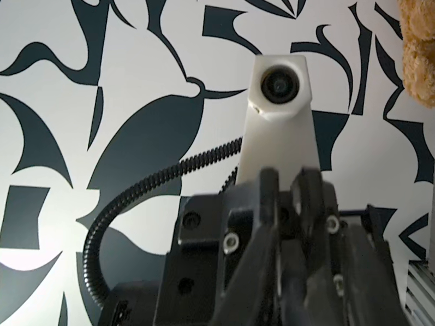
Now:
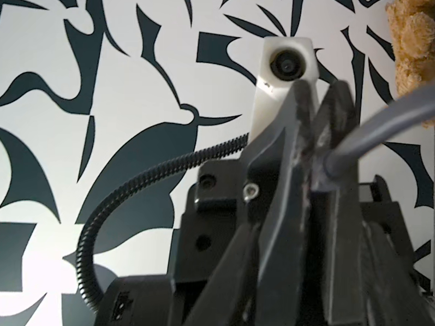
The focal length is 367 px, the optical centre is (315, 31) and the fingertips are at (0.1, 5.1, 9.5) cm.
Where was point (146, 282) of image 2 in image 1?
[144, 289]
